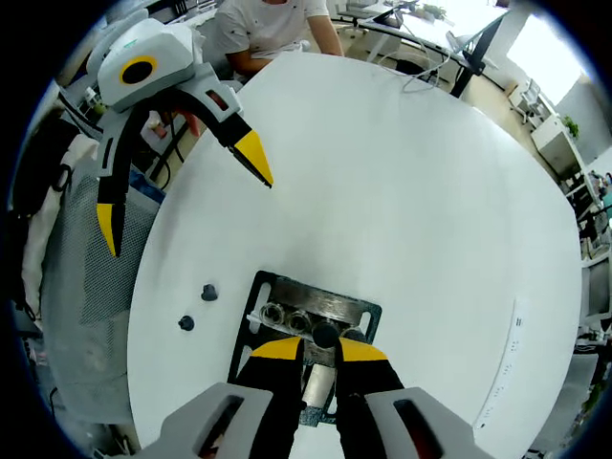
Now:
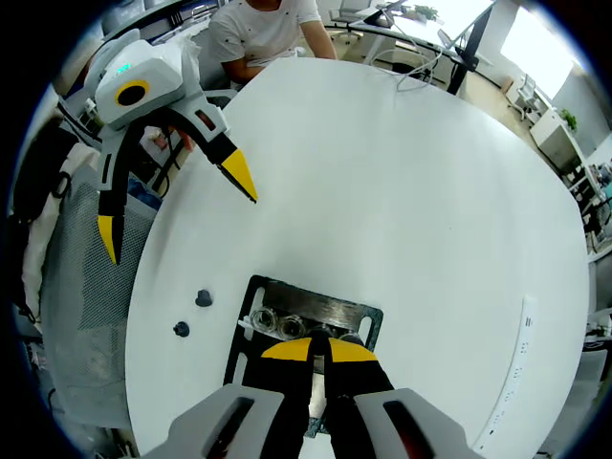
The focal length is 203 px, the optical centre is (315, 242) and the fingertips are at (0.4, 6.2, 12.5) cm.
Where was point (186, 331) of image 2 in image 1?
[191, 325]
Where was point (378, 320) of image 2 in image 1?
[376, 315]
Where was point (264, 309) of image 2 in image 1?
[271, 304]
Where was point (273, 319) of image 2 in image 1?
[281, 314]
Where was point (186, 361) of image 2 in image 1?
[190, 355]
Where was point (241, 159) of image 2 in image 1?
[256, 140]
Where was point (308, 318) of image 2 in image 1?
[313, 313]
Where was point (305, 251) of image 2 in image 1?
[310, 248]
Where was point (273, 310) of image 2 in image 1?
[281, 305]
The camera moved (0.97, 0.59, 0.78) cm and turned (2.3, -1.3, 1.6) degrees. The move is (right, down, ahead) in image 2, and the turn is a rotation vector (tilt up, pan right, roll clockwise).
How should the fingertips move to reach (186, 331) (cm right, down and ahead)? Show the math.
Match in image 1: (191, 325)
Lens distortion: too large to triangulate
Estimated depth ≈ 18.0 cm
Right of the camera ≈ -14.7 cm
Down from the camera ≈ 10.0 cm
From the fingertips = (right, down, depth) − fingertips = (-14.7, 10.0, 18.0) − (0.4, 6.2, 12.5) = (-15.1, 3.8, 5.5) cm
Between the fingers? no
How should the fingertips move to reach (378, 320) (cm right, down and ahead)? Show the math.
Match in image 1: (376, 315)
Lens distortion: small
Without the rotation = (376, 315) rotated by (-2.3, 1.3, -1.6) degrees = (384, 323)
Disparity in x = 384 − 378 = 6 px, too small to triangulate
Estimated depth ≈ 18.2 cm
Right of the camera ≈ 6.1 cm
Down from the camera ≈ 7.6 cm
From the fingertips = (right, down, depth) − fingertips = (6.1, 7.6, 18.2) − (0.4, 6.2, 12.5) = (5.7, 1.4, 5.7) cm
Between the fingers? no
